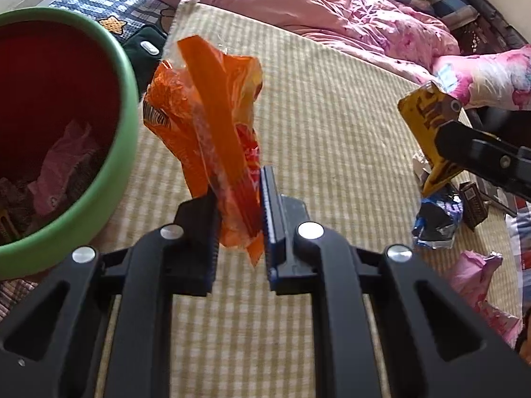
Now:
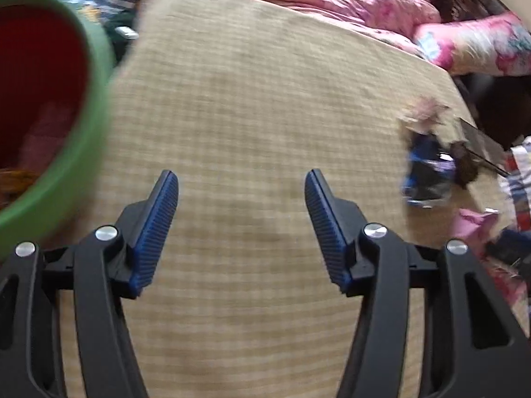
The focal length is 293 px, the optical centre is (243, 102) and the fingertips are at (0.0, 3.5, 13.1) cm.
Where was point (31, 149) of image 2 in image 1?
[51, 165]
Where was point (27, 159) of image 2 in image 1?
[47, 176]
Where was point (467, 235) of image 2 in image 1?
[469, 277]
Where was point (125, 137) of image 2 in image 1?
[143, 164]
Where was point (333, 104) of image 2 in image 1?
[350, 142]
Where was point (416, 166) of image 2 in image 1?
[426, 207]
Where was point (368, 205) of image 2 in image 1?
[380, 244]
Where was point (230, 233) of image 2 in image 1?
[242, 266]
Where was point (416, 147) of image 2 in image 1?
[428, 188]
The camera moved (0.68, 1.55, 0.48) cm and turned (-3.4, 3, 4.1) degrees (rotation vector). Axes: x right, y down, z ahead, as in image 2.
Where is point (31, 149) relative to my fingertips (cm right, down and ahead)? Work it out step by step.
Match in image 1: (51, 165)
Lens distortion: too large to triangulate
Depth by eye ≈ 24.2 cm
Right of the camera ≈ -22.0 cm
Down from the camera ≈ 4.9 cm
Offset = (right, down, depth) - fingertips = (-22.0, 4.9, 24.2) - (0.0, 3.5, 13.1) = (-22.0, 1.4, 11.1) cm
Between the fingers? no
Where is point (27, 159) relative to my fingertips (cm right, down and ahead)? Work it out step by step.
Match in image 1: (47, 176)
Lens distortion: too large to triangulate
Depth by eye ≈ 23.2 cm
Right of the camera ≈ -21.9 cm
Down from the camera ≈ 5.8 cm
Offset = (right, down, depth) - fingertips = (-21.9, 5.8, 23.2) - (0.0, 3.5, 13.1) = (-21.9, 2.3, 10.1) cm
Between the fingers? no
